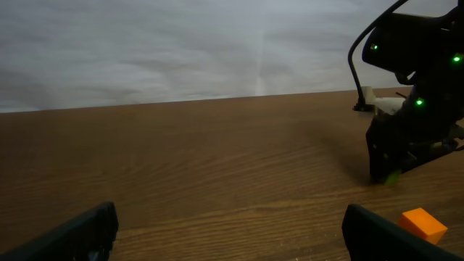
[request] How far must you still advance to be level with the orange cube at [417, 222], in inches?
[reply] 4.1 in.
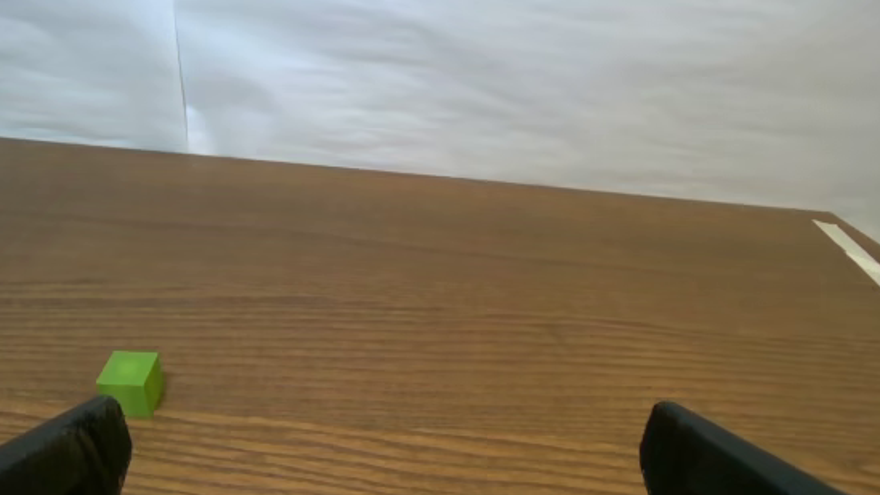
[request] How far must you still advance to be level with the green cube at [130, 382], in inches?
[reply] 6.1 in.
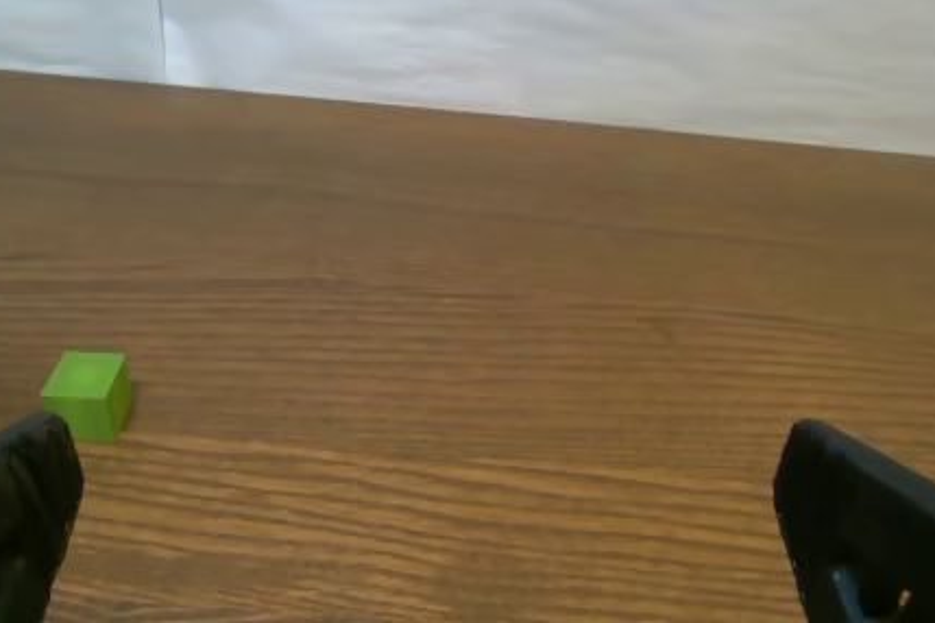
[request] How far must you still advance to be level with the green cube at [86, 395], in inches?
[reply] 6.1 in.
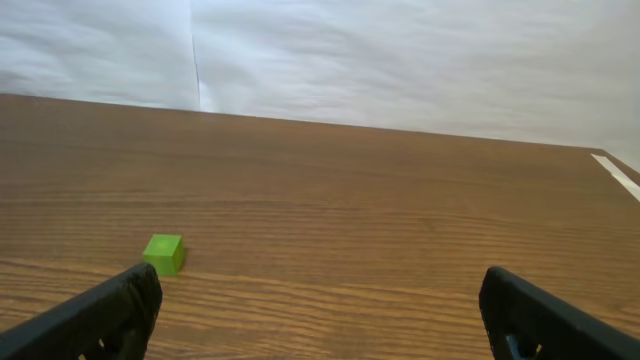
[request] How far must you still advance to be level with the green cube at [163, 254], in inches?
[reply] 6.1 in.
